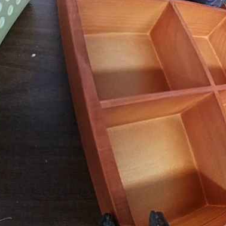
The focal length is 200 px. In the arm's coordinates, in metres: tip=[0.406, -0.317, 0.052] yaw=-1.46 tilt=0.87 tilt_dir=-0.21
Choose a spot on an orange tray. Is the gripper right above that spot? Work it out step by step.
Orange tray: pixel (82, 105)
Going straight down, the gripper lands at: (132, 220)
Gap right in the picture: about -0.029 m
Gap up in the picture: about 0.060 m
Picture right, in the arm's axes = (cos(yaw), sin(yaw)) = (cos(-1.46), sin(-1.46)) = (0.111, -0.994)
Picture up, in the arm's axes = (-sin(yaw), cos(yaw)) = (0.994, 0.111)
Move = gap right * picture right + gap up * picture up = -0.029 * (0.111, -0.994) + 0.060 * (0.994, 0.111) = (0.056, 0.035) m
New position = tip + move = (0.406, -0.317) + (0.056, 0.035) = (0.462, -0.282) m
Distance to move = sqrt(0.056^2 + 0.035^2) = 0.066 m
Lined up (within 0.02 m)? 0.066 >= 0.02, so no
